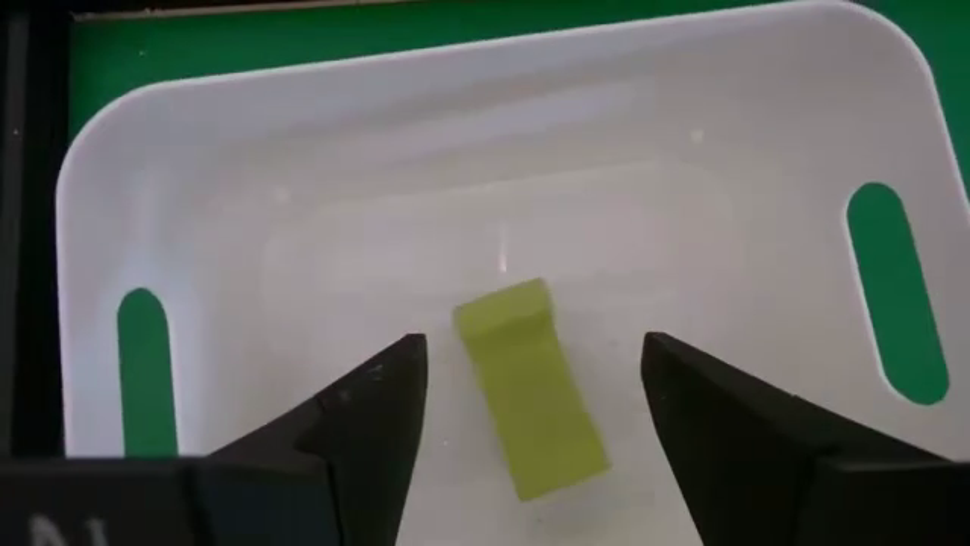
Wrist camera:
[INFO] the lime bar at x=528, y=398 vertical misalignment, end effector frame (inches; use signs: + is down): 1.5
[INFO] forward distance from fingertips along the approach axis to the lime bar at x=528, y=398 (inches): 1.7
